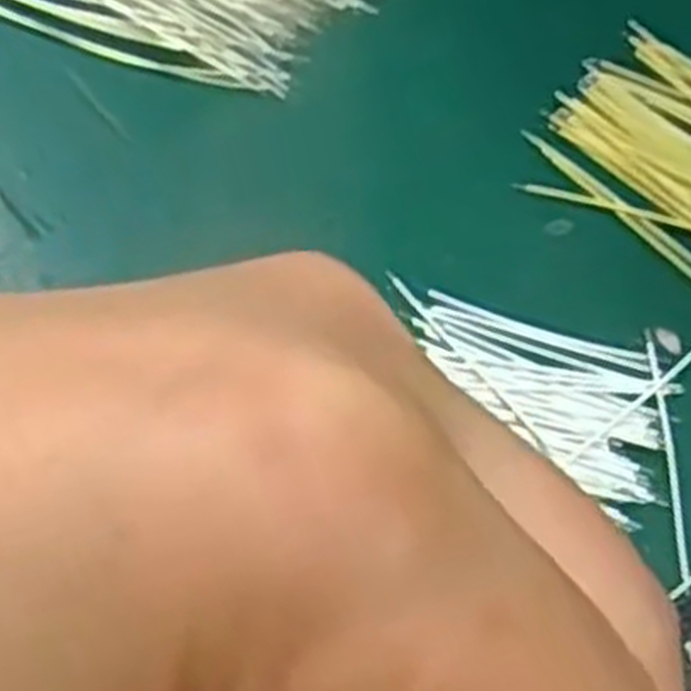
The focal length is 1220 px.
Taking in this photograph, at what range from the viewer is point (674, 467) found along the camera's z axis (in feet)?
0.721

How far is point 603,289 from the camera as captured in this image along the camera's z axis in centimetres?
23.6

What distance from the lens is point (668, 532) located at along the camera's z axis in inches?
8.48

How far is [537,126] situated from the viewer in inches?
9.79

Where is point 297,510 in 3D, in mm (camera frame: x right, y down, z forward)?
(-4, 13, 97)

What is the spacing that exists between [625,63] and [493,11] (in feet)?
0.098

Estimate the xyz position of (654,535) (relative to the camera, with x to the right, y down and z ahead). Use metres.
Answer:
(0.054, 0.034, 0.215)

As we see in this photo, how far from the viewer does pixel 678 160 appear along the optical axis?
24.6 centimetres

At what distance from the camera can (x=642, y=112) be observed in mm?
250

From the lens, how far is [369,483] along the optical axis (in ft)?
0.327

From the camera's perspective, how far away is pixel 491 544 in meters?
0.105

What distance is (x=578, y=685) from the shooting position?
0.108 meters

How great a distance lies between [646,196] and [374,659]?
0.161 metres

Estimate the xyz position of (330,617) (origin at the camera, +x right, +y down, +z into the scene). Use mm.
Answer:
(-1, 22, 99)

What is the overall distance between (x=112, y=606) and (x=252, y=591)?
0.011 meters
